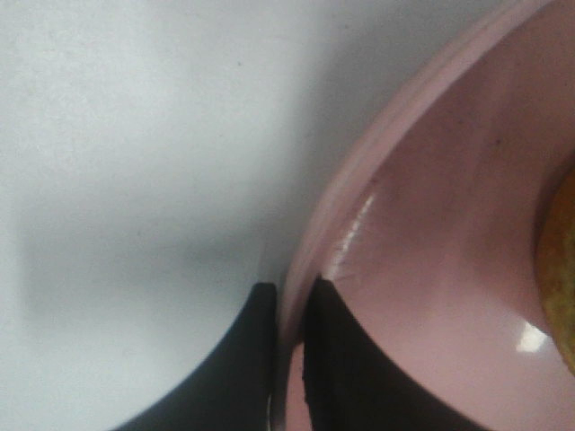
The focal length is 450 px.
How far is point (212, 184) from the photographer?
107 millimetres

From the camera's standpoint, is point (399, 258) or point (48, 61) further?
point (399, 258)

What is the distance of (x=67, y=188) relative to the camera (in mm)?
103

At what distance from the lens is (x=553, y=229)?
11.6cm

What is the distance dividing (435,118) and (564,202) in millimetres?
42

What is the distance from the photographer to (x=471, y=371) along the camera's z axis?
0.435 ft

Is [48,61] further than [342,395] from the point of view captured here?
Yes

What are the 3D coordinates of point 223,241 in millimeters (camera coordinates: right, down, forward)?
(-16, 11, 113)

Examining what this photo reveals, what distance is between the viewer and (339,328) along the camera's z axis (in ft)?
0.301

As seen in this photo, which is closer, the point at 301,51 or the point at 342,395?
the point at 342,395

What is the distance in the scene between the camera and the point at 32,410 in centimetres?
12.4

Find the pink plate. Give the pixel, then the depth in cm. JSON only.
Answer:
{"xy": [431, 233], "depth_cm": 11.4}

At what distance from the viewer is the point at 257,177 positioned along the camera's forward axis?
0.108m

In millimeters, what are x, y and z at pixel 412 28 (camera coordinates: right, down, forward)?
(28, -38, 101)

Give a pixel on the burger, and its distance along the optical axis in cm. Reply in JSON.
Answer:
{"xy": [565, 270], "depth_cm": 11.4}

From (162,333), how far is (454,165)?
0.086m

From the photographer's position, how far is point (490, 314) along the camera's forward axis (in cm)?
12.7

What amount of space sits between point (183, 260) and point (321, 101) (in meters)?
0.052

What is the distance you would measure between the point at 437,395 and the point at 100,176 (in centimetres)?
11.2
